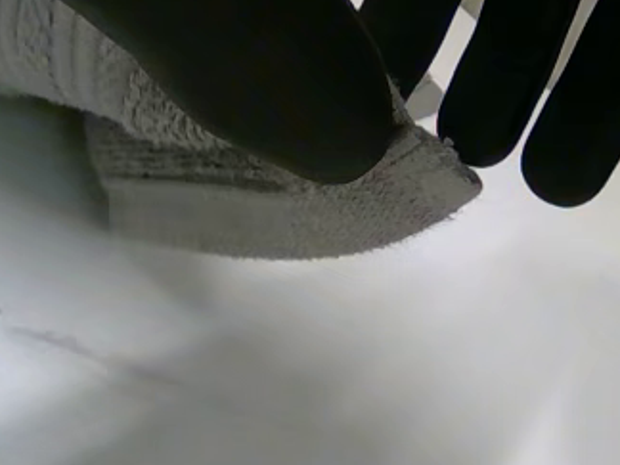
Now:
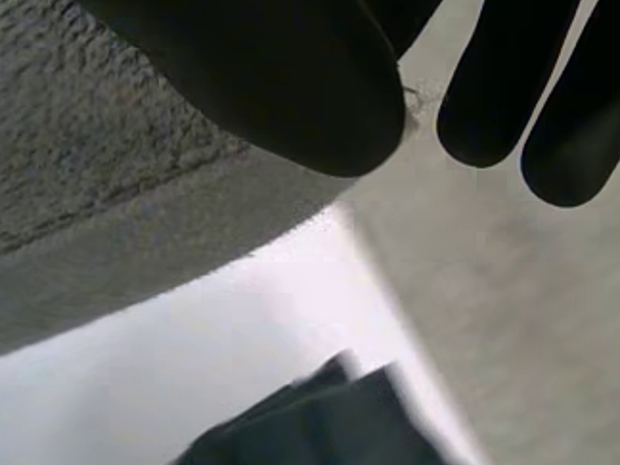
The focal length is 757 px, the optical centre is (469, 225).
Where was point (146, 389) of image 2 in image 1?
[618, 425]
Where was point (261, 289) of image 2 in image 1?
out of view
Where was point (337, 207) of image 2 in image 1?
out of view
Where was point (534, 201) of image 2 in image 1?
out of view
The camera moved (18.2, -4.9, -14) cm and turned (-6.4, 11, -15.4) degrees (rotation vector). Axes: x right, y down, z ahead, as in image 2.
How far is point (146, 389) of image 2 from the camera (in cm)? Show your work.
In image 1: (618, 425)
Lens distortion: small
Corrected for the turn = (618, 425) rotated by (6.4, -11, 15.4) degrees = (426, 347)
Disparity in x = 426 − 146 = 280 px
Pixels from centre = 426 − 469 = -43 px
Depth = (focal length × move right − pixels from centre × move ahead) / disparity = (757 × 18.2 − (-43) × (-14)) / 280 = (13777.4 − 602) / 280 = 13175.4 / 280 = 47.1 cm
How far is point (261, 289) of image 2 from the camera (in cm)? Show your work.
In image 1: out of view, so can't triangulate
Depth ≈ 60.7 cm
